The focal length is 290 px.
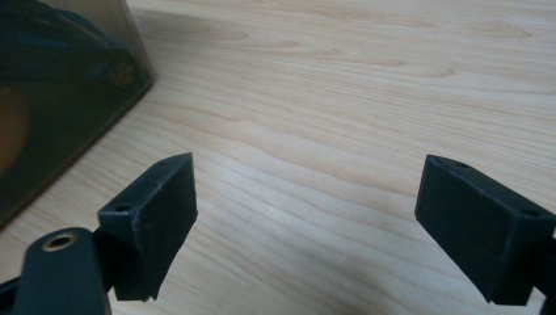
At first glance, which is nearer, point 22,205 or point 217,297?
point 217,297

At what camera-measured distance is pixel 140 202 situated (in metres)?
0.066

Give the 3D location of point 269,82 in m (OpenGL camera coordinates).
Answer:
(-0.006, 0.056, -0.211)

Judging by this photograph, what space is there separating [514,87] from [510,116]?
2.8 cm

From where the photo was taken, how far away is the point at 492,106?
174mm

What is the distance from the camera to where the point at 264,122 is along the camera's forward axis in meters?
0.186

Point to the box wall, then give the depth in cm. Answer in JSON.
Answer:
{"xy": [62, 84], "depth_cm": 16.4}

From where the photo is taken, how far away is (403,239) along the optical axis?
5.18 inches

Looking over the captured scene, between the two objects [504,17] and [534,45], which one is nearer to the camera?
[534,45]

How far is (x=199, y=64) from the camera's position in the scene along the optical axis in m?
0.235

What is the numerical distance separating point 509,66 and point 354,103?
111 millimetres

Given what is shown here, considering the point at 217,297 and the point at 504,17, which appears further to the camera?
the point at 504,17

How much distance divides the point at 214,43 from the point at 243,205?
16.6 cm

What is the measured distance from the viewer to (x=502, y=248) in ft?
0.215

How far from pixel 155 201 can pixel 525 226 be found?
85mm

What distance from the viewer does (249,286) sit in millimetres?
126

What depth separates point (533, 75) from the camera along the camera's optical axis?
18.7 centimetres

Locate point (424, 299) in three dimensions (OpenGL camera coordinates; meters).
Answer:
(0.060, -0.058, -0.116)
